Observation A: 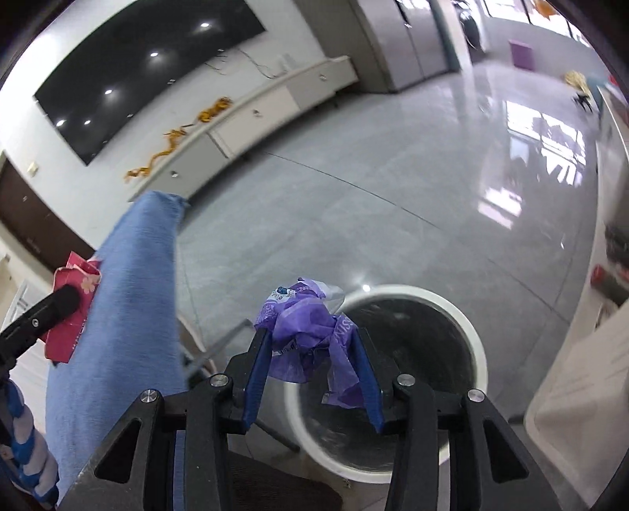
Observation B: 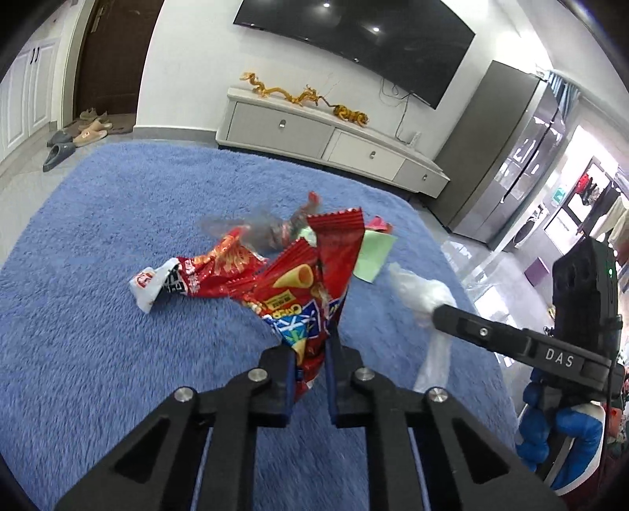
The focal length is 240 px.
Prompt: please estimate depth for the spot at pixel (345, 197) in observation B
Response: 0.354m

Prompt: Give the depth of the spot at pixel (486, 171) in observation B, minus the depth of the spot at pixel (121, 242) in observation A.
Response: 1.122m

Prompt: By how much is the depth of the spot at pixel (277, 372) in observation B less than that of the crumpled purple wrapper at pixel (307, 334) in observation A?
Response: 0.027m

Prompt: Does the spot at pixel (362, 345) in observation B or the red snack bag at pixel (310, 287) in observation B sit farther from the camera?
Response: the spot at pixel (362, 345) in observation B

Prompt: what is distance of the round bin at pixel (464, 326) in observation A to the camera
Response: 0.231m

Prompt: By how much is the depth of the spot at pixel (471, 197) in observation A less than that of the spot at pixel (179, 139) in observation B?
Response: 0.612m

